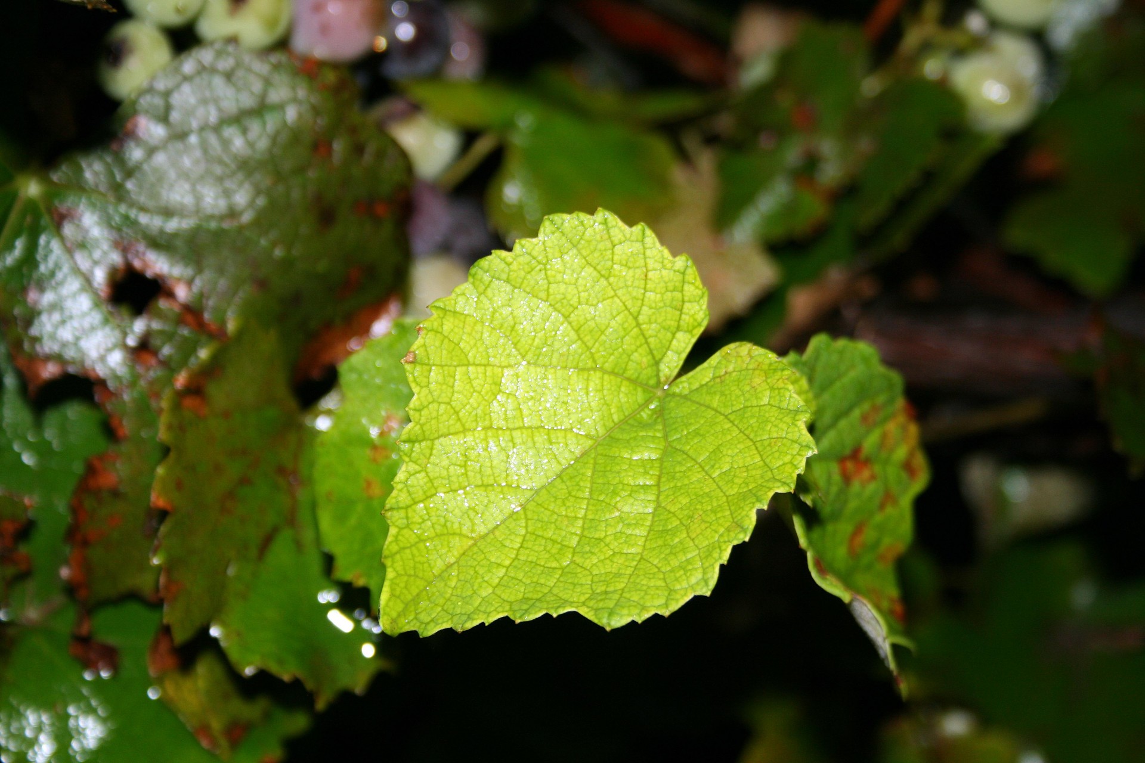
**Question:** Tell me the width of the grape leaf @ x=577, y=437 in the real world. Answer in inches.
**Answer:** 2.5 in

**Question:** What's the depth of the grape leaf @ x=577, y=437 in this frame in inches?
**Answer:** 6.7 in

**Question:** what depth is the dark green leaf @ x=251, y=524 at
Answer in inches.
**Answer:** 7.5 in

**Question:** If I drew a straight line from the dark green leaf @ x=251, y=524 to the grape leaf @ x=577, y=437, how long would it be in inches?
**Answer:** 2.3 in

